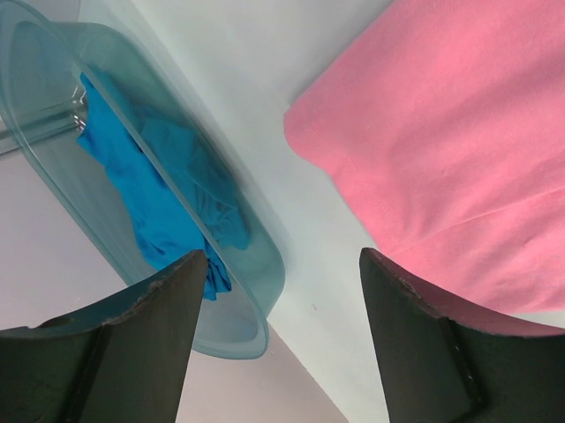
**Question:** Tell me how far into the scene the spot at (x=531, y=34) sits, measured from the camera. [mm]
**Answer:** About 146 mm.

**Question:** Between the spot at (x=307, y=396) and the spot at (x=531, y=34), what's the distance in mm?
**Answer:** That's roughly 522 mm.

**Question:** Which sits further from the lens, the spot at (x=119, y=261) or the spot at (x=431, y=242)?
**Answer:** The farther one is the spot at (x=119, y=261).

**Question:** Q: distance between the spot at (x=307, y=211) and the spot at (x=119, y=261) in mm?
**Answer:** roughly 284 mm

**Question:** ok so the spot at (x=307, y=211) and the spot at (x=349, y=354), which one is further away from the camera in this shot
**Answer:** The more distant is the spot at (x=349, y=354).

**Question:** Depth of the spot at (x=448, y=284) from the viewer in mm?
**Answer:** Close to 240 mm.

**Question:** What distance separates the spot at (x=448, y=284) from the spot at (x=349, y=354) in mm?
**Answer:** It comes to 175 mm.

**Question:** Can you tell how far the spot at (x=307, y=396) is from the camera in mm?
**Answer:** About 522 mm from the camera.

